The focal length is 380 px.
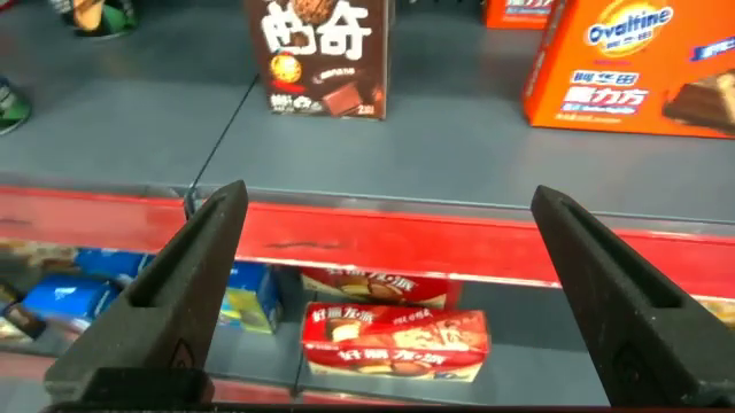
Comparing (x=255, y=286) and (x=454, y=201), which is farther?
(x=255, y=286)

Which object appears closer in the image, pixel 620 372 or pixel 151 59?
pixel 620 372

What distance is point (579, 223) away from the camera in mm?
103

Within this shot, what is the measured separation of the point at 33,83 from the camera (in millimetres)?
328

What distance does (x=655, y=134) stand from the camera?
26.2cm

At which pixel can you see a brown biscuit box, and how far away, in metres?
(322, 52), 0.261 metres

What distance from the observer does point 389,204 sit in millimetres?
222

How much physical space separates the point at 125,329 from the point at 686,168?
0.303m

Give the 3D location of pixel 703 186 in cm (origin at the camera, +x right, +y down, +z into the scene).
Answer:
(20.4, -0.9, 22.7)

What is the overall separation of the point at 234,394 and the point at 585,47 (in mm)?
578

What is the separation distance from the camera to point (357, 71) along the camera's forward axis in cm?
26.6

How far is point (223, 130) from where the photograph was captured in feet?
0.934

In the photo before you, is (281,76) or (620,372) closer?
(620,372)

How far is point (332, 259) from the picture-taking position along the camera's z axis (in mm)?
237

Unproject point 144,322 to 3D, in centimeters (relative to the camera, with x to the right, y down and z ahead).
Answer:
(-4.2, 2.3, 7.2)

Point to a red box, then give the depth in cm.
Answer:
[396,339], 47.2 cm

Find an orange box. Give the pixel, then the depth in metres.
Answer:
(632, 63), 0.228 metres

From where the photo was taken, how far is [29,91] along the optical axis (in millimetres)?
320

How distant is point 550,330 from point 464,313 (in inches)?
7.33

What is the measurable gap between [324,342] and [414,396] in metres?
0.160
